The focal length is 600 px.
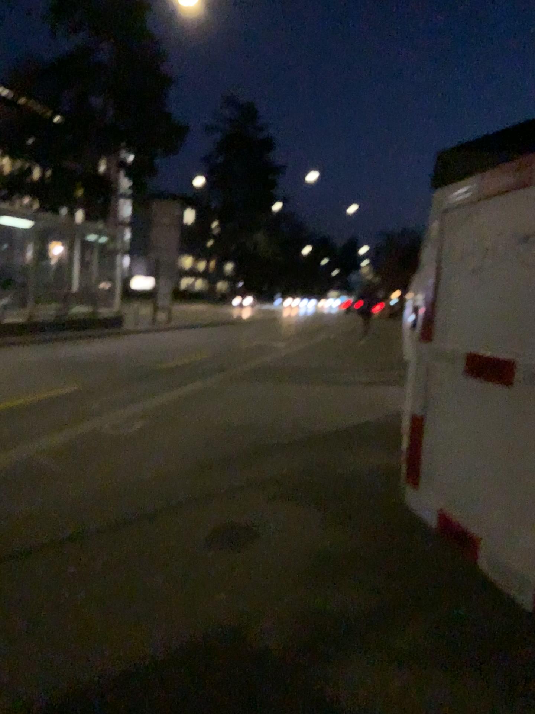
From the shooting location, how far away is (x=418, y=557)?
3.24 metres

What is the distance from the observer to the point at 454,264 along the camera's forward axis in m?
3.62

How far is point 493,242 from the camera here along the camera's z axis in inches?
126

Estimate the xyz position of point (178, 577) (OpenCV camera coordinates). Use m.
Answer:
(-0.42, 1.08, 2.85)

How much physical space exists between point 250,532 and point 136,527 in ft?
2.14

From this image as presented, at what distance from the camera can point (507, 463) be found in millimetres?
2938

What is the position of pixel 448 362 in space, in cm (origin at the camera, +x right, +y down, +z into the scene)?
(110, 8, 362)

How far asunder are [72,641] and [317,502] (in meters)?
2.09

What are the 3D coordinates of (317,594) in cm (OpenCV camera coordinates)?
(24, 114, 278)

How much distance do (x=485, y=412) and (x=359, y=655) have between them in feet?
4.73

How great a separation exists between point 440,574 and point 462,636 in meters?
0.55

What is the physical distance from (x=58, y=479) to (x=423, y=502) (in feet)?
8.12

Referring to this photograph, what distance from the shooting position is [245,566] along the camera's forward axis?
302 centimetres

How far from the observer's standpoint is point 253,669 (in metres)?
2.19

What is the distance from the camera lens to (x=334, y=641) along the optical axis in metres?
2.40

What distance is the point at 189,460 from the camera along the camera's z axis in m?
4.82

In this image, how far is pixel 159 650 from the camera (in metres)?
2.27
